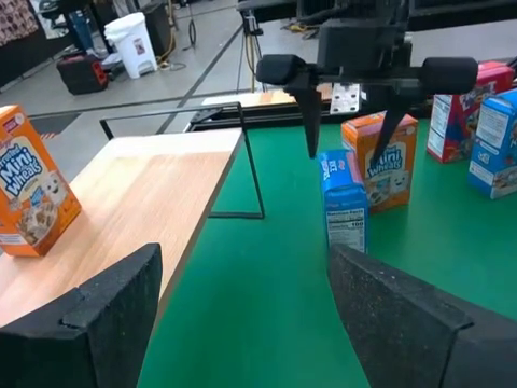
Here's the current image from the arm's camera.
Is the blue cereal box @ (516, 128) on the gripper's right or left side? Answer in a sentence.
Relative to the end effector, the blue cereal box @ (516, 128) falls on the right.
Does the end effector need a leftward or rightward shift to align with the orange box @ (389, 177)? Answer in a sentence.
Relative to the end effector, the orange box @ (389, 177) falls on the right.
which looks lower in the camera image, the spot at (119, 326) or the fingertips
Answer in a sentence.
The spot at (119, 326) is lower in the camera image.
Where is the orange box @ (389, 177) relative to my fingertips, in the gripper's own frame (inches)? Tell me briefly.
You'd move 8.1 inches right, 2.7 inches down and 12.4 inches forward.
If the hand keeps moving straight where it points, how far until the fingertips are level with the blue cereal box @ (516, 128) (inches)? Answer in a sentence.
Looking down the gripper's axis, the fingertips are behind the blue cereal box @ (516, 128) by 11.0 inches.
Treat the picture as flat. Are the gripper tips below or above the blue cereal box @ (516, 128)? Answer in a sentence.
In the picture, the gripper tips are below the blue cereal box @ (516, 128).
